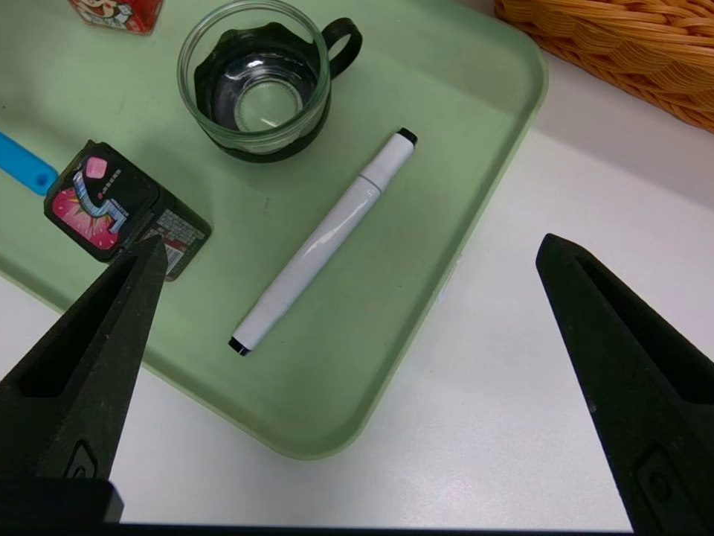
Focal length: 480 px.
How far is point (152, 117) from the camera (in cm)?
29.5
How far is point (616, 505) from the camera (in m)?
0.246
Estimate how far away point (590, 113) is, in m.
0.277
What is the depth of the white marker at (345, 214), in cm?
26.2
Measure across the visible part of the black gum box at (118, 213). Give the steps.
Physical size ~ 7.9 cm
Edge pixels: (63, 171), (185, 266)
Size in pixels = sqrt((185 - 63)**2 + (266 - 171)**2) = 155 px
